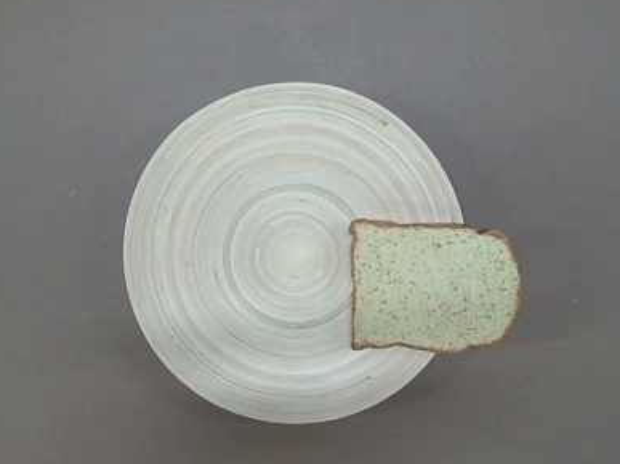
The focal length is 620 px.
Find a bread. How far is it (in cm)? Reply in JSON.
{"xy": [436, 285], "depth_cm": 52.0}
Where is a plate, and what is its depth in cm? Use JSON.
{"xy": [247, 197], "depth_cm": 55.2}
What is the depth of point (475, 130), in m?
0.55
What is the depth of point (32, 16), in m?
0.54
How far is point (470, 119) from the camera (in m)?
0.55
